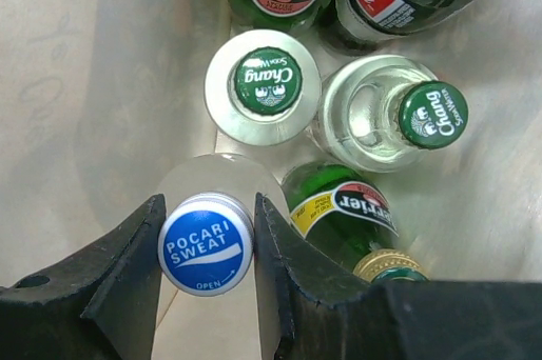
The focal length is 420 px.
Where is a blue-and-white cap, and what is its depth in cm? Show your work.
Location: (207, 234)
Endpoints: (205, 193), (205, 295)
Size in the image = 295 - 193 = 102 px
Real size ≈ 3.1 cm
Distance = focal length · real size / size in the image = 420 · 3.1 / 102 = 12.8 cm
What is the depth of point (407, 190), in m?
0.26
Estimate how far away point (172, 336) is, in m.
0.35
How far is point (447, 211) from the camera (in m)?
0.22
